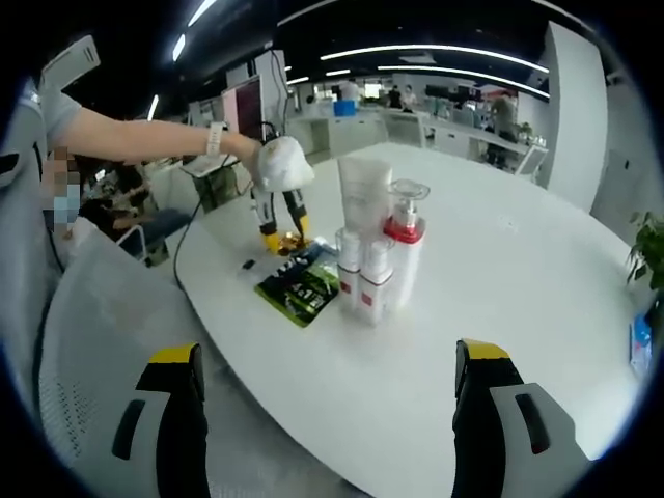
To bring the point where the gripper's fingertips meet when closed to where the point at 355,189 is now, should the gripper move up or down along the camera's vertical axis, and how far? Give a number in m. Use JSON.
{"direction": "up", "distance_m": 0.117}

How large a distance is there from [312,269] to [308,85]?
5122 mm

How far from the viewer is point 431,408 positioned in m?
0.17

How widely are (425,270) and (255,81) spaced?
0.70 meters

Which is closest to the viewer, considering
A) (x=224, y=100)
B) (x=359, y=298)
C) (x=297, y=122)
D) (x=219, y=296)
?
(x=359, y=298)

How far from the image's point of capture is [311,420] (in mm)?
175

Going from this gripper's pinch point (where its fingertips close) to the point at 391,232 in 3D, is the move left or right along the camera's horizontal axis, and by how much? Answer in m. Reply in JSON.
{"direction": "right", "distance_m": 0.048}

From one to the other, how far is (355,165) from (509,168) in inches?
128.58

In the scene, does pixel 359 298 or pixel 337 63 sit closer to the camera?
pixel 359 298

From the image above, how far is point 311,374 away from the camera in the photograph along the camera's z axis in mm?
219

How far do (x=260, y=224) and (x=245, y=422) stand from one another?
291 millimetres

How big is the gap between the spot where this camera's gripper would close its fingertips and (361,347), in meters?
0.13

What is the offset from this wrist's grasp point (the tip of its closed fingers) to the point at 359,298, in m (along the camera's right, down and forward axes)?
(0.024, -0.001, 0.118)

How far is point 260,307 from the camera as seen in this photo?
301 millimetres

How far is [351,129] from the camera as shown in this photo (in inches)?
96.80

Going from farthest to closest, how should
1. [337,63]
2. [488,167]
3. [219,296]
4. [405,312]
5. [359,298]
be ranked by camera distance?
[337,63], [488,167], [219,296], [405,312], [359,298]

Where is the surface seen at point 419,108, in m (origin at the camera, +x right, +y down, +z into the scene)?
(1.874, -2.914, 3.557)

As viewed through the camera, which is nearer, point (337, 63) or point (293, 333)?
point (293, 333)

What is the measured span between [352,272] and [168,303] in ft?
1.08

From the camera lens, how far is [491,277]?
0.30 metres

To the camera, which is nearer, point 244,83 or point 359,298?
point 359,298

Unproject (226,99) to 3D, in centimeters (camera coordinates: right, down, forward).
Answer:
(-40.7, -60.7, 66.1)

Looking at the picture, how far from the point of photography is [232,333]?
0.27 meters

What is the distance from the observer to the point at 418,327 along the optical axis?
251mm

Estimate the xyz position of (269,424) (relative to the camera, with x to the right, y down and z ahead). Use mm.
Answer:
(-64, 190, 178)

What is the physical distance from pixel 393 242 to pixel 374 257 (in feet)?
0.08

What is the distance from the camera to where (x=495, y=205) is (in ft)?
1.60
